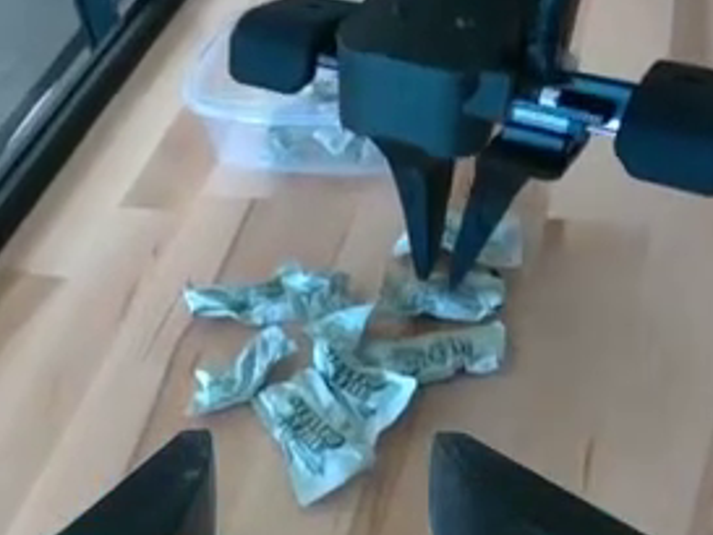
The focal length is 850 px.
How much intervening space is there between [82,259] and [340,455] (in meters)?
0.188

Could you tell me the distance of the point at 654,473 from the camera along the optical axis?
11.89 inches

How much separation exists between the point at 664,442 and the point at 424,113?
0.148 meters

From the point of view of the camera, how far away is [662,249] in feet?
1.227

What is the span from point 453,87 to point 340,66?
36 mm

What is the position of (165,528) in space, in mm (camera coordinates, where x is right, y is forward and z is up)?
(-17, 74, -24)

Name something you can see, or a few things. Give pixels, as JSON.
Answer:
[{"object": "bin", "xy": [280, 105]}]

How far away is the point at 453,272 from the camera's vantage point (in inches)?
14.04

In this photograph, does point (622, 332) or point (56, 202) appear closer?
point (622, 332)

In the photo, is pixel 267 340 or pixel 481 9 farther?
pixel 267 340

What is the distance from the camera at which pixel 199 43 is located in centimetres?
55.1

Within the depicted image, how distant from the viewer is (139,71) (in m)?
0.540

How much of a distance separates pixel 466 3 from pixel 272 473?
17.8 centimetres

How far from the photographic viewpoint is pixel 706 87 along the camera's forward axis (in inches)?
11.12

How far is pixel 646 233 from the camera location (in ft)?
1.251

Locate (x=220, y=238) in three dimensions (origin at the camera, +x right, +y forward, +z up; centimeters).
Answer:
(-6.8, 41.6, 1.4)

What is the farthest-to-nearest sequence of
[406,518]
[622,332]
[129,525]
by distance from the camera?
[622,332] > [406,518] > [129,525]

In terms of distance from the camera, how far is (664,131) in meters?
0.276
